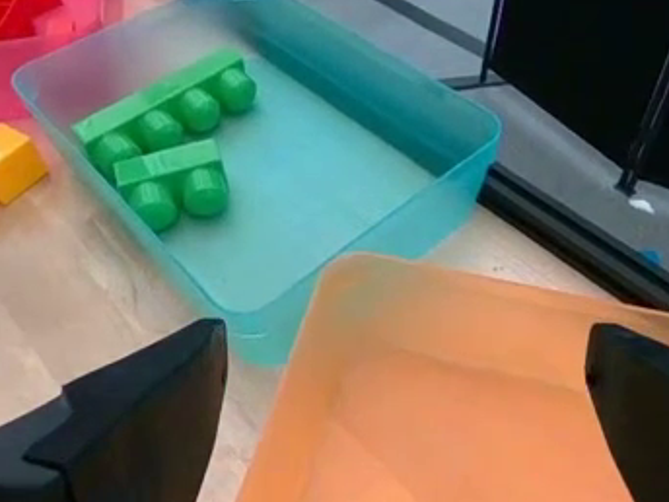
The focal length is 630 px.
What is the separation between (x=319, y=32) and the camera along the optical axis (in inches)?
16.91

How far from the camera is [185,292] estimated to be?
0.344 m

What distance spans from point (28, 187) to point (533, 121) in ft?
4.903

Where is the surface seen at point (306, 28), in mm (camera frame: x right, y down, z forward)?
(-19, -156, 437)

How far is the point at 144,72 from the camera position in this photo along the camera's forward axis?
44.7 centimetres

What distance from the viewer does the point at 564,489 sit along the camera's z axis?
0.282 meters

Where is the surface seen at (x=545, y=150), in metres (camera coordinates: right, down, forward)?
(0.550, -0.261, 1.609)

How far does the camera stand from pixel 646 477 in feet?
0.289

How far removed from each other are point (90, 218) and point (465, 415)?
0.260m

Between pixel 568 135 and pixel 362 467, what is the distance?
1.533 m

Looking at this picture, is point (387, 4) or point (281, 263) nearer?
point (281, 263)

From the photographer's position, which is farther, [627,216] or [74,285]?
[627,216]

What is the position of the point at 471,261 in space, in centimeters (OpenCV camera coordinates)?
(8.0, 0.6, 36.4)

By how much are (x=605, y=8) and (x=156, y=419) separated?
5.008 ft

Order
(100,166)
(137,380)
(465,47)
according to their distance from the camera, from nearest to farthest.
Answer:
(137,380) < (100,166) < (465,47)

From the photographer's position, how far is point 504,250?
0.368m

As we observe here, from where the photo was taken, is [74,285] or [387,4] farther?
[387,4]

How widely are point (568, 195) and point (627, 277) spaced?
1.258 m

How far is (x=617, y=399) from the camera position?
9.5cm

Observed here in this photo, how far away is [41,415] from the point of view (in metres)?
0.070

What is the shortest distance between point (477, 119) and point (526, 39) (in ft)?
4.624

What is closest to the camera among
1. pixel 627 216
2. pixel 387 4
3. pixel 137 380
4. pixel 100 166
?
pixel 137 380

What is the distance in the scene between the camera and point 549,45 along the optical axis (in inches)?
61.20
